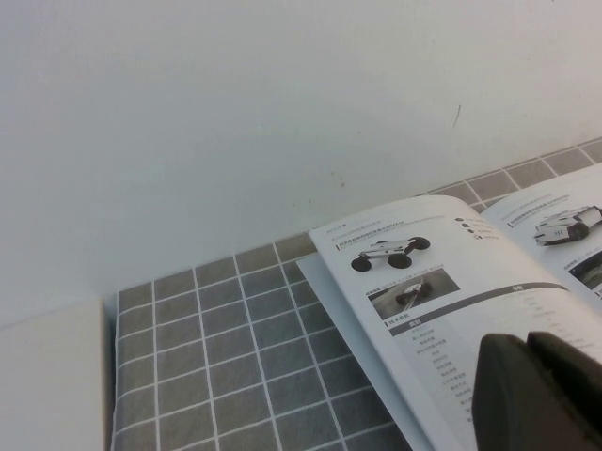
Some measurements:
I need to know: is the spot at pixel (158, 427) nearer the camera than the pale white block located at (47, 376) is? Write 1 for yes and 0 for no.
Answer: 1
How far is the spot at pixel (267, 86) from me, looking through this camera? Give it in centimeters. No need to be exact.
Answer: Looks like 54 cm.
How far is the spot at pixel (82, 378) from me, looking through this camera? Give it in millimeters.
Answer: I'd estimate 559 mm.
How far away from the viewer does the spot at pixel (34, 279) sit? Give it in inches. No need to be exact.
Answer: It's 24 in away.
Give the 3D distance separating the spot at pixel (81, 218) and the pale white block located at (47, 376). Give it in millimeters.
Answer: About 161 mm, straight-line.
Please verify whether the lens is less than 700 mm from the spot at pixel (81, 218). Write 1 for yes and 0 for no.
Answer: 1
